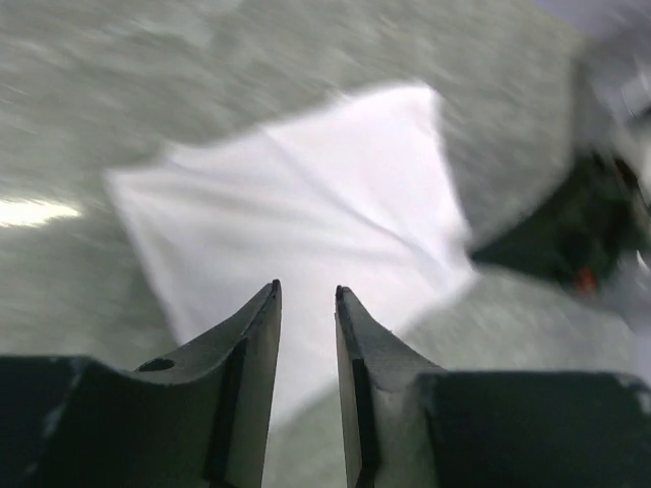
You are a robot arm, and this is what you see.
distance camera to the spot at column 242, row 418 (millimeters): 84
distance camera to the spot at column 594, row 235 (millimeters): 295
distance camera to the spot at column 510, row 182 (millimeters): 472
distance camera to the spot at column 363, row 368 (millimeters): 74
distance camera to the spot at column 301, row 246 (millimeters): 322
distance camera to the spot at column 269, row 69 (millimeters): 303
